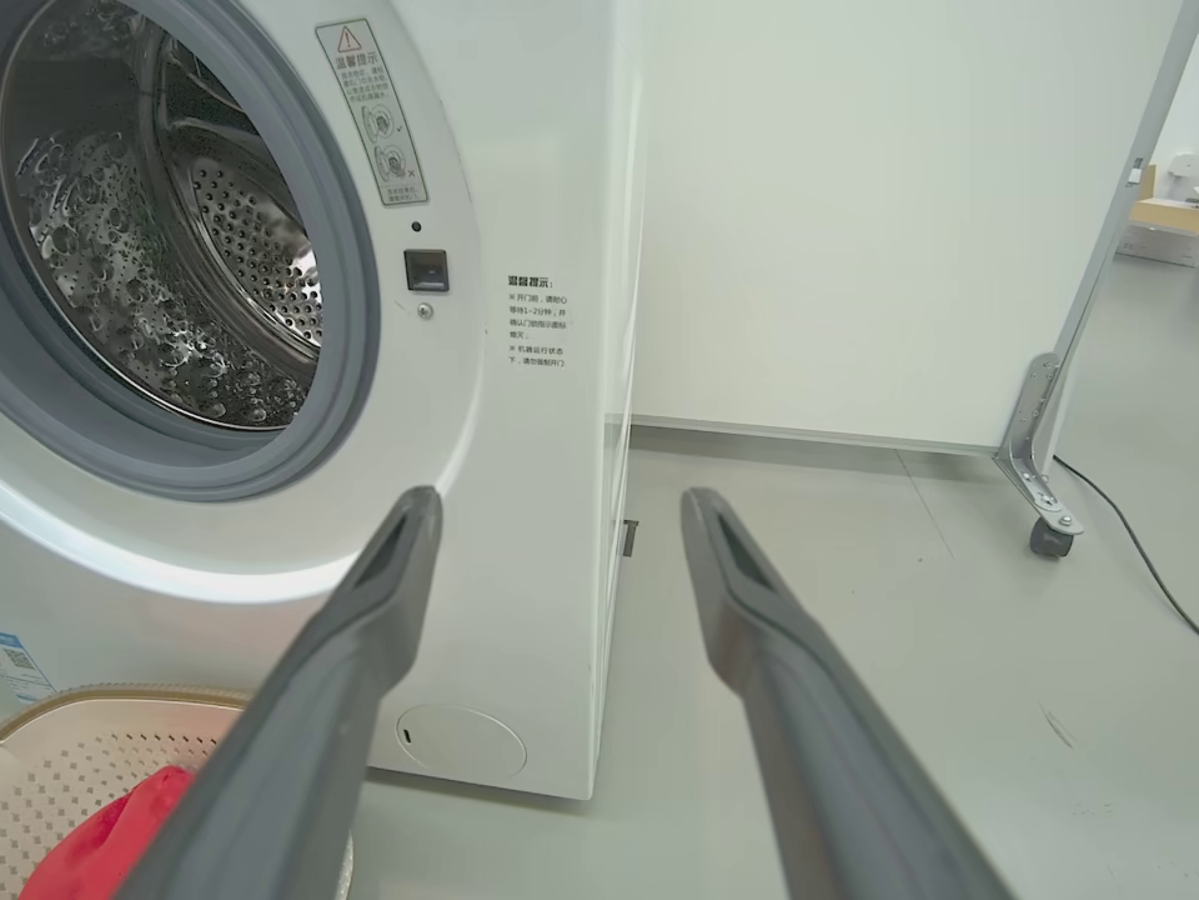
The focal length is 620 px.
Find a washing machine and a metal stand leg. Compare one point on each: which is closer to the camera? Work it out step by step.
Washing machine: at (212, 239), depth ~ 69.2 cm
Metal stand leg: at (1055, 529), depth ~ 76.8 cm
Depths: 69.2 < 76.8
Closer: washing machine
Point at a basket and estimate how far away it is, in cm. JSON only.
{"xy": [73, 751], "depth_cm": 46.3}
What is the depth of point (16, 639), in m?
0.517
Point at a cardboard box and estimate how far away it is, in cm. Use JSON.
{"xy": [1172, 229], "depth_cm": 217.7}
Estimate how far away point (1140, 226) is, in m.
2.206
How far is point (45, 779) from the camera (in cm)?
44.9
